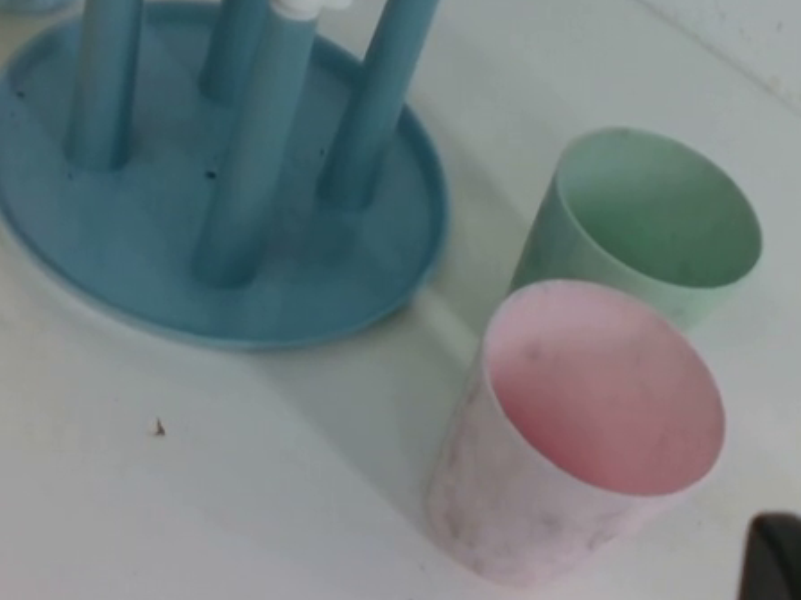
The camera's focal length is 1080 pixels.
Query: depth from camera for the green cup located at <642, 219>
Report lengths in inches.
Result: 17 inches
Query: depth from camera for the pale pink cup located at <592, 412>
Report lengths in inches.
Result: 15 inches
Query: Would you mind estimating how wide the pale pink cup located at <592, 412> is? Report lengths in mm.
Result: 70 millimeters
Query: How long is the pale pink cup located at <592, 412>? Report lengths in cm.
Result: 10 centimeters
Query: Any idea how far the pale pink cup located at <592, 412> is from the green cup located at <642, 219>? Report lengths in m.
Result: 0.09 meters
